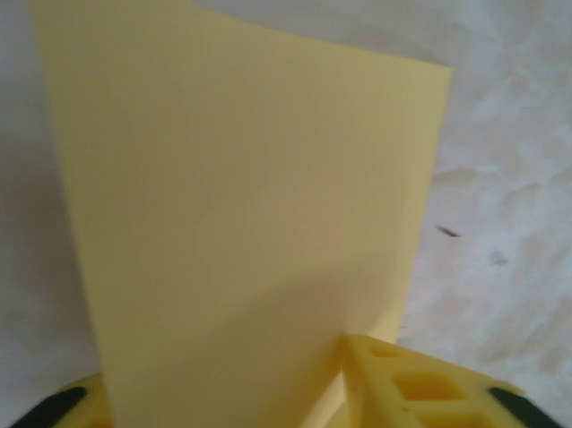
### How far back from the lens is the point at 226,182 in inches?
2.5

### farther from camera: the point at 515,111 or the paper at 241,178?
point at 515,111

### Report the depth value at the point at 264,207. I need it in inches.
2.7

### The point at 281,111 is how far from the camera in inches?
2.7

